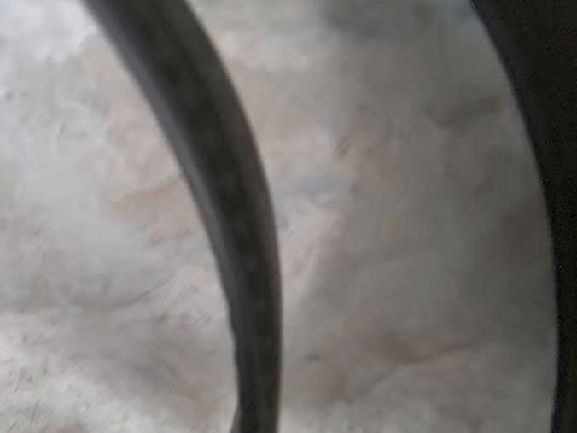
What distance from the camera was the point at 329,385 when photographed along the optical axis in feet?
0.426

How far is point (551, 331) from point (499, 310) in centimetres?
1.2

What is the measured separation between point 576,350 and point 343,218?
0.174 feet

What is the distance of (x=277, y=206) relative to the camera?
12.4 centimetres

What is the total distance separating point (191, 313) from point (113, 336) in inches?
0.72

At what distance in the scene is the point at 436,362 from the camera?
0.131 meters

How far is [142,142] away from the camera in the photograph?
0.394ft

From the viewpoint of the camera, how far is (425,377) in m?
0.131

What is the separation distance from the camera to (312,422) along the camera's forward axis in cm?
13.0

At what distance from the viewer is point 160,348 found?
125mm

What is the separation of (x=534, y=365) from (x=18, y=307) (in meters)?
0.114

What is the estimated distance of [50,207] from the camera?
0.392 feet

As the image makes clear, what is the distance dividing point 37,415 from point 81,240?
1.57 inches

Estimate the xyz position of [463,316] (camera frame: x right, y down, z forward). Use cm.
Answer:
(3.6, 2.0, 13.1)

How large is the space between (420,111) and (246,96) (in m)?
0.036

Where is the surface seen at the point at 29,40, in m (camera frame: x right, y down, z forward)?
(-0.055, -0.035, 0.116)

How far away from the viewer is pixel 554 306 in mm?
132

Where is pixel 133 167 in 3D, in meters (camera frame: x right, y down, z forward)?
(-0.034, -0.009, 0.120)
